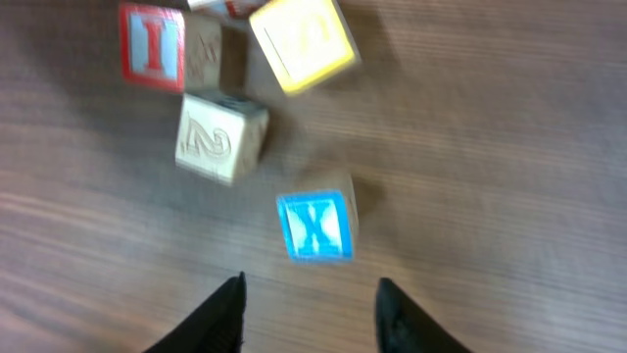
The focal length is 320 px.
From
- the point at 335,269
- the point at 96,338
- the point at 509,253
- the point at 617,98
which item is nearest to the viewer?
the point at 617,98

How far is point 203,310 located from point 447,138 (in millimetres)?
121

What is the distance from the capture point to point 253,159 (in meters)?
0.155

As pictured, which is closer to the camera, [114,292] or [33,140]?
[33,140]

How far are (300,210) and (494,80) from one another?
97mm

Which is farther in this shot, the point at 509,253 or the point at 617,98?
the point at 509,253

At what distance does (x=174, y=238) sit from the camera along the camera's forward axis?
196mm

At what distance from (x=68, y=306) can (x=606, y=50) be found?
1.164ft

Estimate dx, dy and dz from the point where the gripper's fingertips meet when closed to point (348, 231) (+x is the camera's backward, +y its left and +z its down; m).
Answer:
(-0.039, -0.016, -0.011)

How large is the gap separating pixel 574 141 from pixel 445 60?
64 millimetres

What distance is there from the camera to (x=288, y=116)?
0.508 feet

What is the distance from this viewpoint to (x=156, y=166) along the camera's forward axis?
0.182 metres

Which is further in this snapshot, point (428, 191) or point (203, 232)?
point (203, 232)

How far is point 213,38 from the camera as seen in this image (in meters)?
0.142

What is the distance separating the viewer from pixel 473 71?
0.431ft

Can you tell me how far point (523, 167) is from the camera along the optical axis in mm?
139

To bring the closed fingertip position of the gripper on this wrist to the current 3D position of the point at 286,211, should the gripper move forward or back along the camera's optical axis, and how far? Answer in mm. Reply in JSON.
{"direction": "forward", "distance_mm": 43}

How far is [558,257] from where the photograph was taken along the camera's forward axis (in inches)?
5.82

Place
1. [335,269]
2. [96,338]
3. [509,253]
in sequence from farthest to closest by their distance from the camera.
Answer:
[96,338]
[335,269]
[509,253]

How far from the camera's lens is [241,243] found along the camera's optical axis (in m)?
0.186

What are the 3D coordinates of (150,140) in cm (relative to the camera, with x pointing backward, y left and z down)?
(-17.7, 9.0, -2.0)

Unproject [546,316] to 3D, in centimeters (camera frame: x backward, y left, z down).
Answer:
(-15.9, -11.9, 7.1)

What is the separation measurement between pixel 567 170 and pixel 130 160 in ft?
0.725

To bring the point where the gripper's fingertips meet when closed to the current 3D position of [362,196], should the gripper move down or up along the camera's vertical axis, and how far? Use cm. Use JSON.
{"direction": "up", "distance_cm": 2.4}

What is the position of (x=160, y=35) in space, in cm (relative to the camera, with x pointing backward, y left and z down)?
(-12.5, 6.0, -5.6)

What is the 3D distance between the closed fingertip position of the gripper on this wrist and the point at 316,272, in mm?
88

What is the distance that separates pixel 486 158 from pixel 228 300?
0.124 meters
